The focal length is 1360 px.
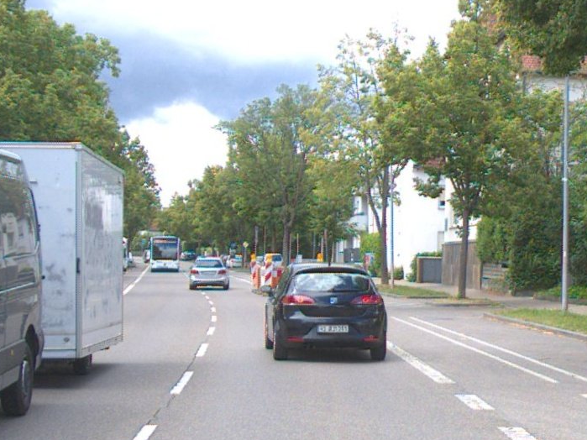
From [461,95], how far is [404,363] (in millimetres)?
23654

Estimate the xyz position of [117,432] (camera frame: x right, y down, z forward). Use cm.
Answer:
(-158, 184, 1248)

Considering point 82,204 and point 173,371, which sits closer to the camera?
point 82,204

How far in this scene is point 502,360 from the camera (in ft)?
69.3

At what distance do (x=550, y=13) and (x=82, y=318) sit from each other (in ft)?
33.5

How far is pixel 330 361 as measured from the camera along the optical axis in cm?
2075

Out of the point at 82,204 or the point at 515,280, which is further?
the point at 515,280

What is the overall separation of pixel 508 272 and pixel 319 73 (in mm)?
15801

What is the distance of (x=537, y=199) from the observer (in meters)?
45.5

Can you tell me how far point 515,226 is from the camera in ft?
171

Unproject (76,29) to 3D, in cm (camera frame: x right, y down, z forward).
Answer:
(-1225, -1030, 7946)

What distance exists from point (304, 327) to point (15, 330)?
770 centimetres

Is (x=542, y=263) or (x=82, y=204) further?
(x=542, y=263)

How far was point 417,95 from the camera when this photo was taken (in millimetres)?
43861

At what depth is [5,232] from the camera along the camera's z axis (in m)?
12.4

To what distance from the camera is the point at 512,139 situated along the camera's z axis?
4283cm

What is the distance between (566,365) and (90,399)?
7843mm

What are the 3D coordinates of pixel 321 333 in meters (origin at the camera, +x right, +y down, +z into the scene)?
(0.40, 1.55, 19.35)

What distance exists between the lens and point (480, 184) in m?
46.4

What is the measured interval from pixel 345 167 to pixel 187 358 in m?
43.4

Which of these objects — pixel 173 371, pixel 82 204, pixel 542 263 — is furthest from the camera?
pixel 542 263

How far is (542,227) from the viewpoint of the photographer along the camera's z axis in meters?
51.8

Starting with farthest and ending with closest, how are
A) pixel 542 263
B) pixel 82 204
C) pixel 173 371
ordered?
pixel 542 263
pixel 173 371
pixel 82 204
